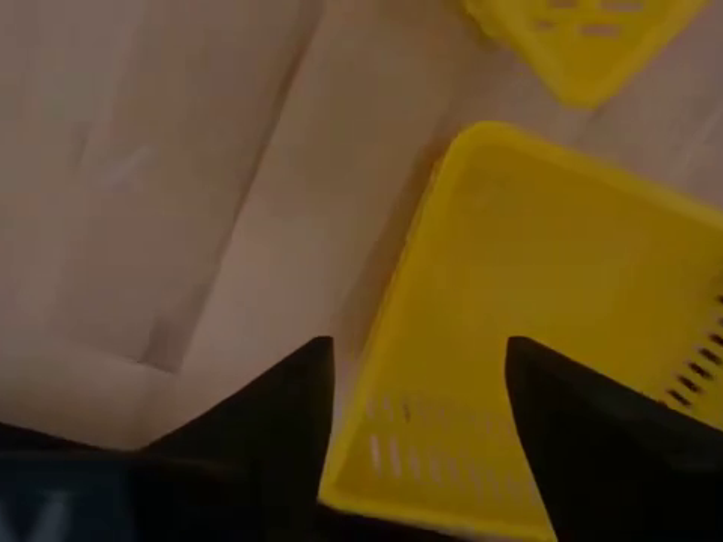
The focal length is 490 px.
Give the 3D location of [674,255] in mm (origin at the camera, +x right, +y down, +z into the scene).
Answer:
(134, -7, 203)

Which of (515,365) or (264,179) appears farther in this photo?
(264,179)

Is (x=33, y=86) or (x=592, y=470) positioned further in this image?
(x=33, y=86)

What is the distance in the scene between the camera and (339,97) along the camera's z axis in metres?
0.17

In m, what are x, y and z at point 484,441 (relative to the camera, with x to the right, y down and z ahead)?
(0.059, 0.082, 0.230)

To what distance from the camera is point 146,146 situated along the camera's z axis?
16.2cm

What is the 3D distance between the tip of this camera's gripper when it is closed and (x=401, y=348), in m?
0.10

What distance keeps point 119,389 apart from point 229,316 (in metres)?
0.05

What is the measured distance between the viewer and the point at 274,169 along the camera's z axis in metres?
0.17

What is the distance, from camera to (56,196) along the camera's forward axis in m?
0.16

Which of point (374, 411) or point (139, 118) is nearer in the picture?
point (139, 118)

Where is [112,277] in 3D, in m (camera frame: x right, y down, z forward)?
(-0.089, 0.002, 0.178)

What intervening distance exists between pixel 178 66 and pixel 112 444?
15.2 cm

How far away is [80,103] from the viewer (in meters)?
0.15

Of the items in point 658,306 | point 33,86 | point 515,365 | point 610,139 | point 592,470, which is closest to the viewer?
point 592,470

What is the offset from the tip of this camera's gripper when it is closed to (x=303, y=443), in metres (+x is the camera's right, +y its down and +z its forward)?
(-0.024, 0.007, -0.032)

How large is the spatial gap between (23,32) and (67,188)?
4.6 cm

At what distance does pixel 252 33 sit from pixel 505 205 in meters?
0.11

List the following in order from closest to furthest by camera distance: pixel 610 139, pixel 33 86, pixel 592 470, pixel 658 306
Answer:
pixel 592 470 < pixel 33 86 < pixel 610 139 < pixel 658 306

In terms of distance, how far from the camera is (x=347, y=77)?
0.16 meters

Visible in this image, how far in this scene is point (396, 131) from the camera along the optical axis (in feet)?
0.56

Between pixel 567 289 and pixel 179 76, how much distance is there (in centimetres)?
16.7

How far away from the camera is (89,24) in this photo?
14.7 cm

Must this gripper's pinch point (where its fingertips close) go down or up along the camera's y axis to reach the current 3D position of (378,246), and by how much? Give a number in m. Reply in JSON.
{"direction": "up", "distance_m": 0.030}

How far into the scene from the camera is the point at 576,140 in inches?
7.17

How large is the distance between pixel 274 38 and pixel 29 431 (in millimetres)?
176

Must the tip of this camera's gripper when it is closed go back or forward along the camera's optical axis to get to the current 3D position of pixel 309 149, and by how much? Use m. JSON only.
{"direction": "forward", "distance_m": 0.062}
